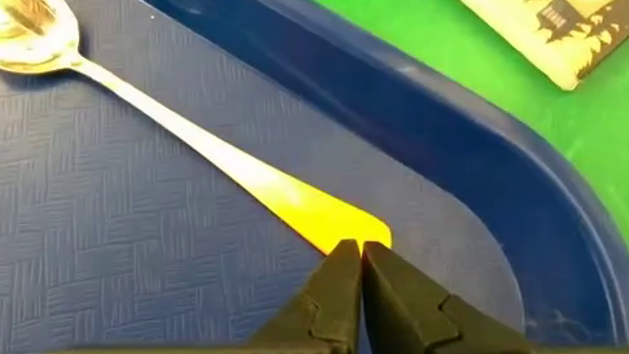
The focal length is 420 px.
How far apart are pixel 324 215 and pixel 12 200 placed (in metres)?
0.103

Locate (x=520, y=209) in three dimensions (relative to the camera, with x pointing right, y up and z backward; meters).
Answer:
(0.064, -0.010, -0.128)

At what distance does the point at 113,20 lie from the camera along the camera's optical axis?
0.164 meters

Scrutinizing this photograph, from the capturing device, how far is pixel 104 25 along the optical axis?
16.3 centimetres

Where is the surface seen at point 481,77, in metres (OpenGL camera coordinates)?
(0.065, 0.039, -0.162)

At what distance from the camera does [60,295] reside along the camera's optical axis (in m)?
0.129

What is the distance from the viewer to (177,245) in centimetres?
13.4

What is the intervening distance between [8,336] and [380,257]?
114 millimetres

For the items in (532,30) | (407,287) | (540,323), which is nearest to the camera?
(407,287)

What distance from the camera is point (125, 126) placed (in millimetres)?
149

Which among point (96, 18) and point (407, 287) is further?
point (96, 18)

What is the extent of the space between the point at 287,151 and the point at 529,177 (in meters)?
0.077

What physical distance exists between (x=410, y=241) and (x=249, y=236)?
2.06 inches

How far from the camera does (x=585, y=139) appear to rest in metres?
0.154

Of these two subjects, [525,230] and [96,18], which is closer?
[525,230]

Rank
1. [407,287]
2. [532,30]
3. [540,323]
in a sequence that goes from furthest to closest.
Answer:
1. [532,30]
2. [540,323]
3. [407,287]

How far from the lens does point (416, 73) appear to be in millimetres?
127

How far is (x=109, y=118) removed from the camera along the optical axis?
0.149 metres

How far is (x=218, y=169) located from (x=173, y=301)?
0.045 m

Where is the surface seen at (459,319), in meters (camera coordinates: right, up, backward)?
(0.022, -0.022, -0.064)

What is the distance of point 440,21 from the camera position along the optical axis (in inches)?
6.73

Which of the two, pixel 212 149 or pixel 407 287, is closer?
pixel 407 287

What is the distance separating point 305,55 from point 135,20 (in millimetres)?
73
